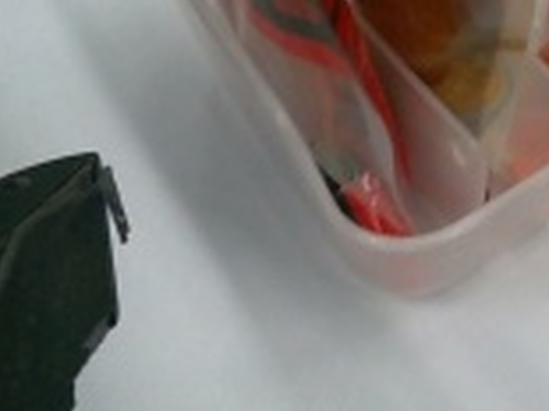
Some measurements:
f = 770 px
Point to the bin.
(426, 239)
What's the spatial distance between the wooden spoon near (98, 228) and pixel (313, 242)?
Not in frame
